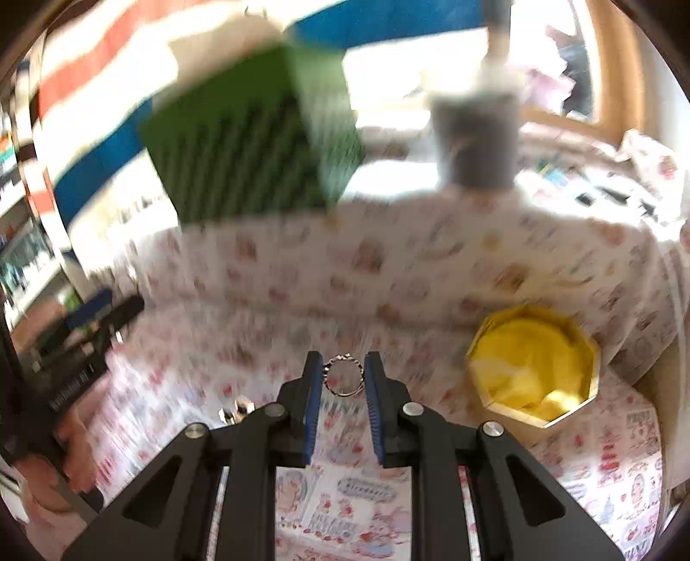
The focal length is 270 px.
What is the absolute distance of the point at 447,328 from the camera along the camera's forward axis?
0.255 m

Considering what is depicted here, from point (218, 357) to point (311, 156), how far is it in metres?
0.239

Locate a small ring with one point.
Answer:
(344, 380)

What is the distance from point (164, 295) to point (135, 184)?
0.697ft

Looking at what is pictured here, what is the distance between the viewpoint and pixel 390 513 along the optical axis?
138 millimetres

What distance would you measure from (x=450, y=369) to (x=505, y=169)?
17.8cm

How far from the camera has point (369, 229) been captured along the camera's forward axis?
8.07 inches

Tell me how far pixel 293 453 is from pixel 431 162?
0.261 meters

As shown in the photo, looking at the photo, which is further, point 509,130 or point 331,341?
point 331,341

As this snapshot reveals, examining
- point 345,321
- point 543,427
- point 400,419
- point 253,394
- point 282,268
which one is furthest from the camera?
point 345,321

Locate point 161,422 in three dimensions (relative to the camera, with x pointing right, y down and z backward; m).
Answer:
(-0.203, 0.147, -0.216)

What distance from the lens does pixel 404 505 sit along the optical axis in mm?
141

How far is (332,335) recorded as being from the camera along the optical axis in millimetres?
279

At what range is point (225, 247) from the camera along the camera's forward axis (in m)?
0.266

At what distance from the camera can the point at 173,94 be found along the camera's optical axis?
0.125m

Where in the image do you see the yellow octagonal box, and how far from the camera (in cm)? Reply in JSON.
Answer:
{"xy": [535, 363], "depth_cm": 18.4}

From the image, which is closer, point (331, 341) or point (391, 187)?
point (391, 187)

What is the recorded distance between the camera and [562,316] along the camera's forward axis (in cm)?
18.2

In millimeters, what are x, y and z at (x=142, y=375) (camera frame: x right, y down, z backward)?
(-280, 117, -276)
